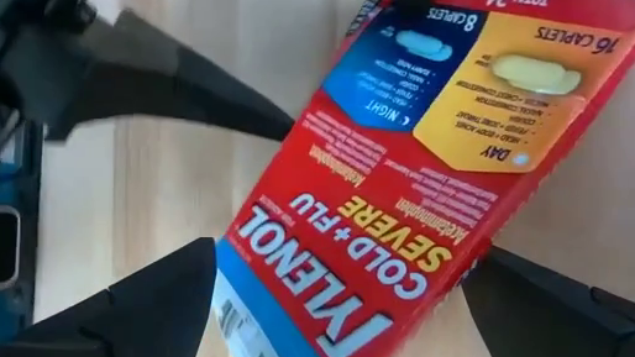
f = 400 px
nearest to cam (the surface at (253, 306)|the surface at (488, 206)):
the surface at (488, 206)
camera range to the surface at (387, 137):
105 millimetres
distance camera to the surface at (141, 257):
195 millimetres
farther of the surface at (431, 98) and the surface at (517, 341):
the surface at (431, 98)
the surface at (263, 347) depth value:
102 millimetres
